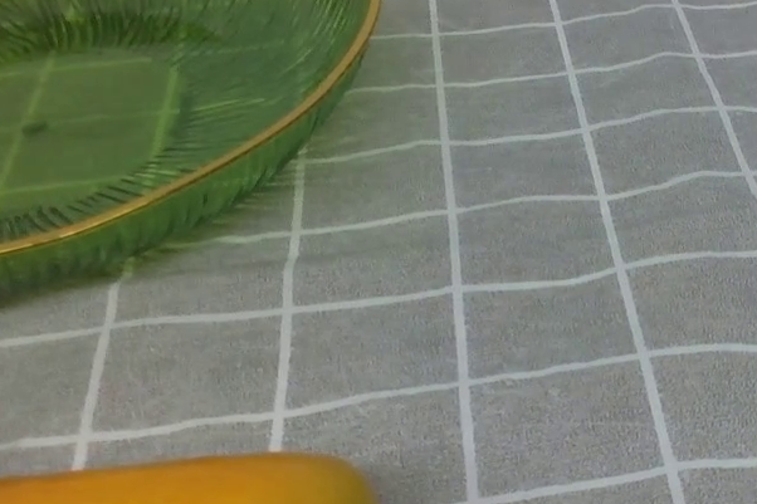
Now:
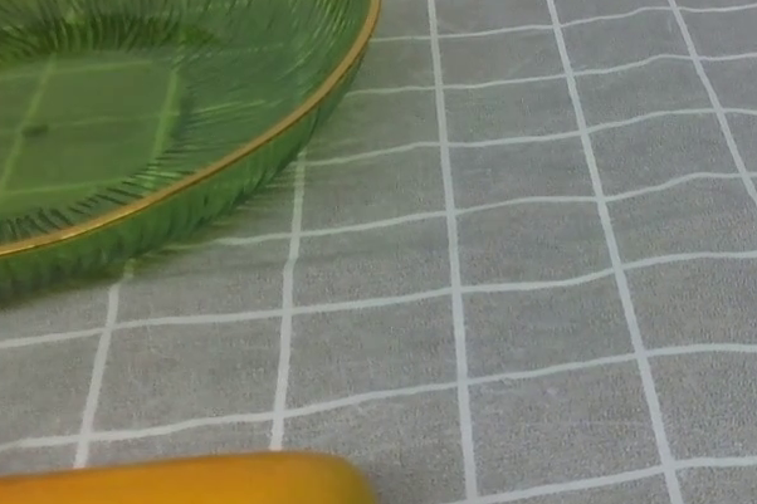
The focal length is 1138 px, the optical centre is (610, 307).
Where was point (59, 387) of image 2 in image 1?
[58, 387]
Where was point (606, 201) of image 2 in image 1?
[608, 200]
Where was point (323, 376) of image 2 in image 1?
[324, 376]
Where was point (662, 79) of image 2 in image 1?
[664, 77]
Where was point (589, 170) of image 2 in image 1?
[591, 168]
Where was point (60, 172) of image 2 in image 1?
[60, 170]
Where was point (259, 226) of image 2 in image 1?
[259, 225]
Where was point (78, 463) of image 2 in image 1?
[76, 464]
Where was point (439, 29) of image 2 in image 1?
[440, 27]
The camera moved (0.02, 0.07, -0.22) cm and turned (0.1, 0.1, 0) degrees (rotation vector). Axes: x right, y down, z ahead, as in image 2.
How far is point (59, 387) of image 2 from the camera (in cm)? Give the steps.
Same point in image 1: (58, 387)
Lens distortion: small
Corrected for the turn = (58, 387) rotated by (-0.1, -0.1, 0) degrees = (55, 389)
Shift in x = 55 - 59 = -4 px, too small to triangulate
Depth ~ 30.6 cm
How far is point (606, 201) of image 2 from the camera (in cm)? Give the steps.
Same point in image 1: (608, 200)
Lens distortion: small
Corrected for the turn = (608, 200) rotated by (-0.1, -0.1, 0) degrees = (606, 202)
Shift in y = 202 - 201 = 1 px, too small to triangulate
Depth ~ 36.4 cm
